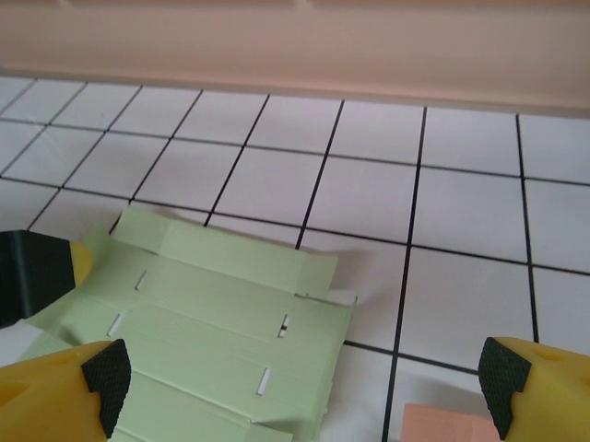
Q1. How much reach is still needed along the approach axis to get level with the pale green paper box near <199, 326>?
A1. The pale green paper box near <199, 326> is 17.0 cm ahead.

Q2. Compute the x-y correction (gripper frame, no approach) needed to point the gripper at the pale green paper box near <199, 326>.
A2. The sideways and vertical offset from the gripper's axis to the pale green paper box near <199, 326> is 8.4 cm to the left and 14.3 cm down.

